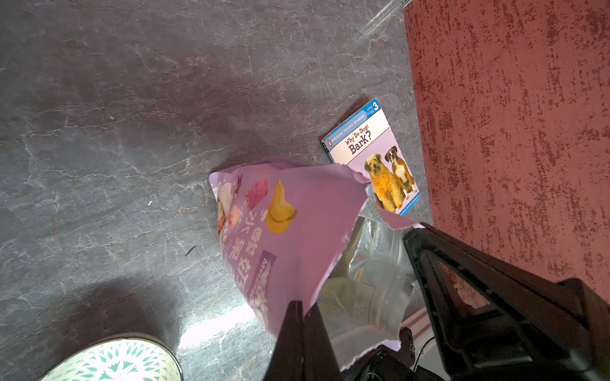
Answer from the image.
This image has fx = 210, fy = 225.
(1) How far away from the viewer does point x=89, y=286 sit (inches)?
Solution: 8.7 in
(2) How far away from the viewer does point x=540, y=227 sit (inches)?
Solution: 16.4 in
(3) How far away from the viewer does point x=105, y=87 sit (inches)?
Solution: 9.4 in
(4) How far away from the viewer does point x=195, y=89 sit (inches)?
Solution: 11.2 in
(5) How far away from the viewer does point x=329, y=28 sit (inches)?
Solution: 16.0 in
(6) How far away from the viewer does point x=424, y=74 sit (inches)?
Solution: 22.2 in
